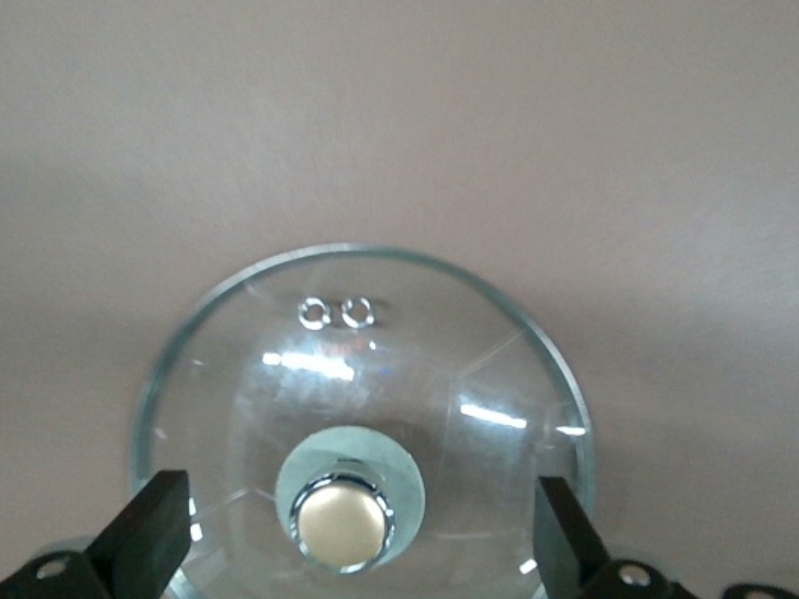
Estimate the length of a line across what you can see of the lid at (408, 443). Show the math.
Physical size: about 24.4 cm
Edges: (132, 443), (592, 443)
Apparent size = 592 - 132 = 460 px
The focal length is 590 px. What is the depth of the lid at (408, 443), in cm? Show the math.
Distance from the camera = focal length * physical size / apparent size = 590 * 24.4 / 460 = 31.3 cm
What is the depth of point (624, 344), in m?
0.301
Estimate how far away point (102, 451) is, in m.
0.314
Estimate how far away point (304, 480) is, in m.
0.266
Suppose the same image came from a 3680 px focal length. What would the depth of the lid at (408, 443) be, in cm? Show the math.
Distance from the camera = focal length * physical size / apparent size = 3680 * 24.4 / 460 = 195.2 cm
